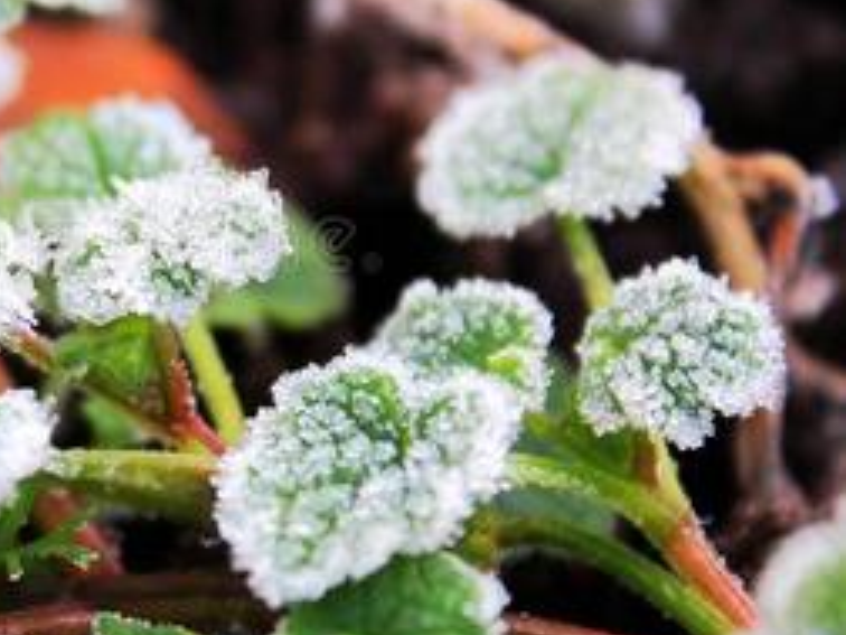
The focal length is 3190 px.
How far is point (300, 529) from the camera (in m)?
0.173
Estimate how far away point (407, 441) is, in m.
0.176
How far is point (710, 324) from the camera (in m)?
0.185
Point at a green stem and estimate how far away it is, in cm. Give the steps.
Pixel: (616, 569)
Edge pixels: (491, 515), (733, 626)
Size in the image = √((733 - 491)² + (626 - 515)²) = 266 px
Real size ≈ 1.6 cm
Depth = focal length × real size / size in the image = 3190 × 1.6 / 266 = 19.2 cm
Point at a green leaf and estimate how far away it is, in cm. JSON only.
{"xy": [401, 626], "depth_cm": 17.2}
